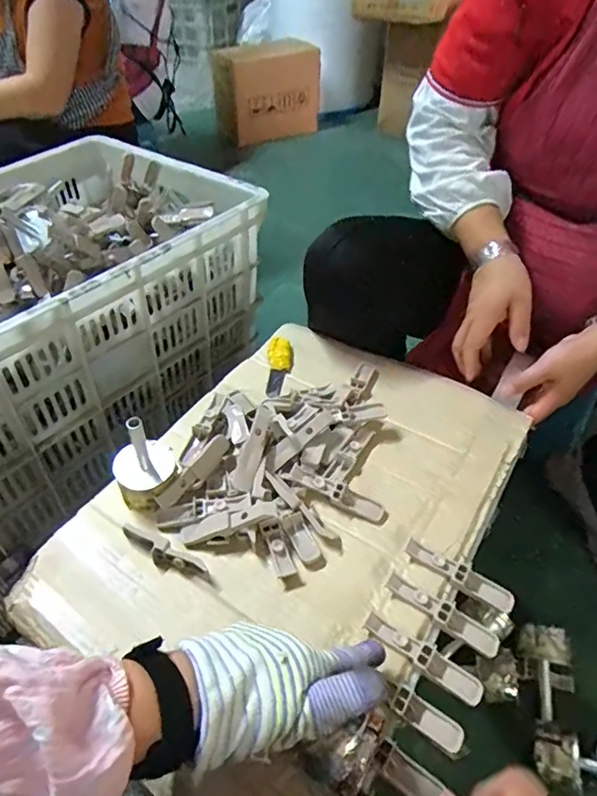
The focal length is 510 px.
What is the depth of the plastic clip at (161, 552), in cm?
48.7
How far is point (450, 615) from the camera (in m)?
0.43
